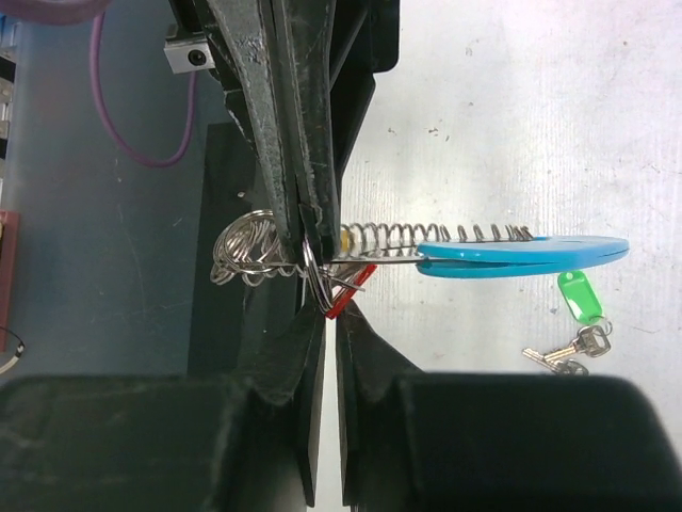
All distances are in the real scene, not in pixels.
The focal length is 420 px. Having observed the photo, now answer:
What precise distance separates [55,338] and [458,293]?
0.535 meters

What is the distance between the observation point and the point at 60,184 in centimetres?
59.0

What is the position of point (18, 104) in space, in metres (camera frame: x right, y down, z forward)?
(-0.491, -0.231, 0.637)

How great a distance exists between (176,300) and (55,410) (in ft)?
1.652

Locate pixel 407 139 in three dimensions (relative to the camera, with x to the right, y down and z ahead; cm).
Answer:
(6.9, -11.6, 42.2)

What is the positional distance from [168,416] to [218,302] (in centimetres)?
46.8

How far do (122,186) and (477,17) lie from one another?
0.467 metres

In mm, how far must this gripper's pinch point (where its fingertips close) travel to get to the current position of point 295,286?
304

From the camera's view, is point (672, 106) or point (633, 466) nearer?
point (633, 466)

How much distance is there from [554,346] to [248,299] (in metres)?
0.308

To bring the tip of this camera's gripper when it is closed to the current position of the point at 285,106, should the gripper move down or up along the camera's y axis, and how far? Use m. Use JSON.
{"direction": "up", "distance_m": 0.050}

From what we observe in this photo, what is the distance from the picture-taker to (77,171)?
581mm

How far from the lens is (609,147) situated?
0.359 metres

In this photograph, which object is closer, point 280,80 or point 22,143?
point 280,80

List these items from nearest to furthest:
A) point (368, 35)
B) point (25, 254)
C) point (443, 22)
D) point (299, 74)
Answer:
1. point (299, 74)
2. point (368, 35)
3. point (443, 22)
4. point (25, 254)

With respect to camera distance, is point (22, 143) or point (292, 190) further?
point (22, 143)

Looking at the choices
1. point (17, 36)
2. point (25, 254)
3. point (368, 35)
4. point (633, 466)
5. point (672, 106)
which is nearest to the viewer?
point (633, 466)

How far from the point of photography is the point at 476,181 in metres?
0.395

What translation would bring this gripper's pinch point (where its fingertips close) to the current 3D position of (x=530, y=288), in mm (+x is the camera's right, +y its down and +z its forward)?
(173, 11, 222)

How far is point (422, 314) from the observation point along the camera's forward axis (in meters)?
0.403

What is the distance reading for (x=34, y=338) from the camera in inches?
22.91

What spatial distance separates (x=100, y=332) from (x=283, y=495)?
56.8 cm

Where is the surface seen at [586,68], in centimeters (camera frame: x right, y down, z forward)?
(22.1, -16.5, 37.0)

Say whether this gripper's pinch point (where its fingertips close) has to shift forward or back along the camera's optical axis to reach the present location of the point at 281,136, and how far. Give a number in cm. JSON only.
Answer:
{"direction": "back", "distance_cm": 6.1}

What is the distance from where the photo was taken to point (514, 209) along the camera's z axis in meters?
0.381

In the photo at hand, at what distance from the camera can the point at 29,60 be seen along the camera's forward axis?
63.7 centimetres

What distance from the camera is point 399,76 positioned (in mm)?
430
